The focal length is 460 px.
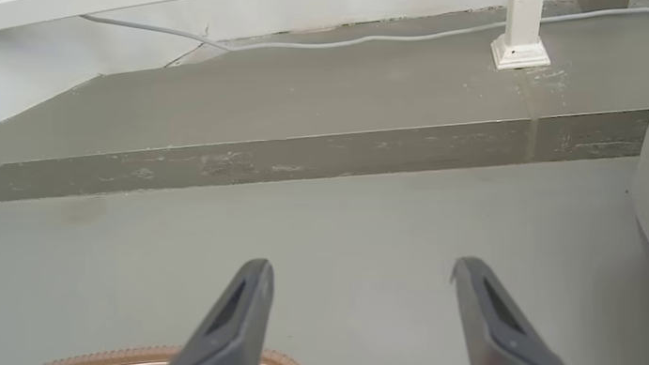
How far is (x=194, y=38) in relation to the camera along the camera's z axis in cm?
91.5

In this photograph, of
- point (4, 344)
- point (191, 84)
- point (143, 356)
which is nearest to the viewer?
point (143, 356)

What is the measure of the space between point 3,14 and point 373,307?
0.69 meters

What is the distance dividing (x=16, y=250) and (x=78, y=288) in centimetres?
16.5

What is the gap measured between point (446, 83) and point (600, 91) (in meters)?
0.20

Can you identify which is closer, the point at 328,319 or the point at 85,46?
the point at 328,319

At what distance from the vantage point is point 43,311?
593mm

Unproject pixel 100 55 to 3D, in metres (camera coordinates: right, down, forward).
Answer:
(-0.418, -0.235, 0.907)

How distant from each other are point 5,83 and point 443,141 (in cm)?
75.1

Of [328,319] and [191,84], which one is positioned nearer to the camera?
[328,319]

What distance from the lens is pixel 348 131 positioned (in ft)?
2.04

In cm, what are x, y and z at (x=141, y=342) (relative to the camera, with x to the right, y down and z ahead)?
(-21.3, 18.6, 52.6)

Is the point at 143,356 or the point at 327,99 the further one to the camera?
the point at 327,99

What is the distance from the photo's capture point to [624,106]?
55.6 centimetres

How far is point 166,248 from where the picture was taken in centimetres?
63.3

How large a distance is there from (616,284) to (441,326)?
0.19m

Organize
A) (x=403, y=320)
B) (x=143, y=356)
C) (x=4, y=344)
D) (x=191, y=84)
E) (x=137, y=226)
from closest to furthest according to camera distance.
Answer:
1. (x=143, y=356)
2. (x=403, y=320)
3. (x=4, y=344)
4. (x=137, y=226)
5. (x=191, y=84)

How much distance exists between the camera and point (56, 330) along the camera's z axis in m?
0.56

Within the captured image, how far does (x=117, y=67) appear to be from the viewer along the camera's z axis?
92.1cm

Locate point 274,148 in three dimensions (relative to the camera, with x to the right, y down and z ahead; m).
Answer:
(-0.068, -0.045, 0.651)

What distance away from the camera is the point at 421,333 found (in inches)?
18.16

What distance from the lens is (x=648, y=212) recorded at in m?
0.38

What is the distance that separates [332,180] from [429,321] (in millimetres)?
264
